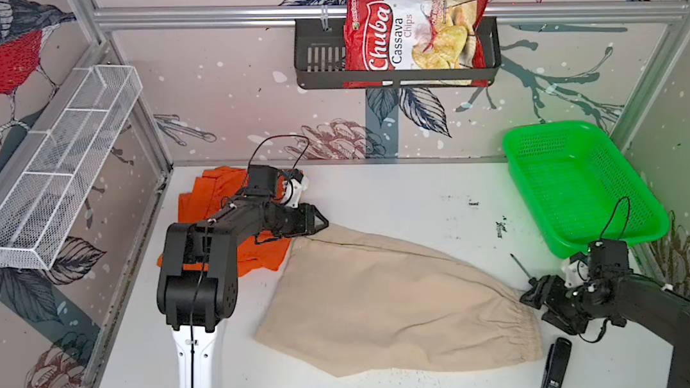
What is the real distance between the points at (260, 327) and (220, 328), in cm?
29.8
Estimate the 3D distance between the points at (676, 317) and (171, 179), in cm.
112.7
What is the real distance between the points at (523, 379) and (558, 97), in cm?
67.2
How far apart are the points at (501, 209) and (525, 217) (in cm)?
6.0
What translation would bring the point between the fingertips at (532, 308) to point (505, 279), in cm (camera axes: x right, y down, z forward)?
-4.0, -4.9, 4.7
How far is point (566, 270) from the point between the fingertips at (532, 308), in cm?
10.5
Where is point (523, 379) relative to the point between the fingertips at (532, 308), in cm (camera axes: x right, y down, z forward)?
-4.6, 11.4, -8.4
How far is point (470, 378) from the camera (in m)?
0.874
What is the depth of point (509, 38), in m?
1.012
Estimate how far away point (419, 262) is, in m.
1.011
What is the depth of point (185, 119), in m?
1.174
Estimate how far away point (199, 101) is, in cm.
111.8
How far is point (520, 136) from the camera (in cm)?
118.8
